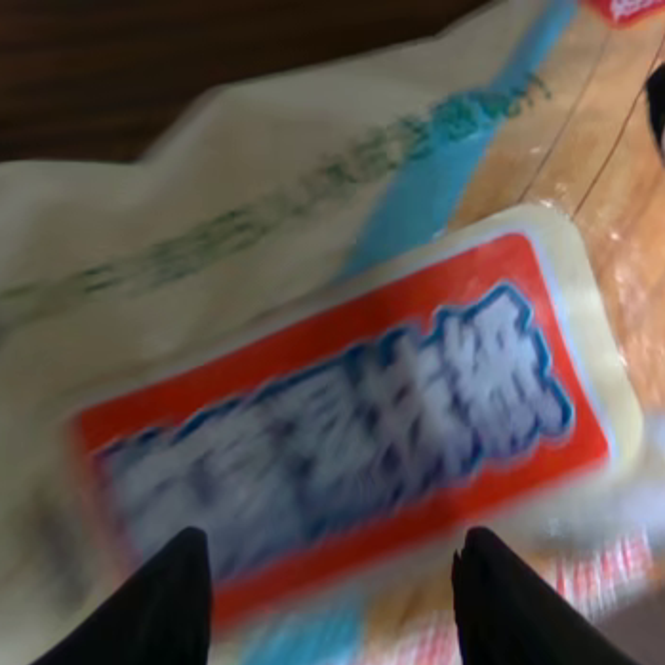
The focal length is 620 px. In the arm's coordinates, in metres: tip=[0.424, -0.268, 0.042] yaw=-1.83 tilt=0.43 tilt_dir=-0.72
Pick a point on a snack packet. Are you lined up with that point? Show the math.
Snack packet: pixel (345, 382)
Where the gripper would land: (314, 543)
Gap right in the picture ≈ 0.005 m
Gap up in the picture ≈ 0.026 m
Picture right, in the arm's axes = (cos(yaw), sin(yaw)) = (cos(-1.83), sin(-1.83)) = (-0.256, -0.967)
Picture up, in the arm's axes = (-sin(yaw), cos(yaw)) = (0.967, -0.256)
Move = gap right × picture right + gap up × picture up = 0.005 × (-0.256, -0.967) + 0.026 × (0.967, -0.256) = (0.024, -0.011) m
Goal = tip + move = (0.424, -0.268) + (0.024, -0.011) = (0.448, -0.279) m
Length of the move = √(0.024² + (-0.011)²) = 0.026 m
Lined up (within 0.02 m)? 0.026 ≥ 0.02, so no
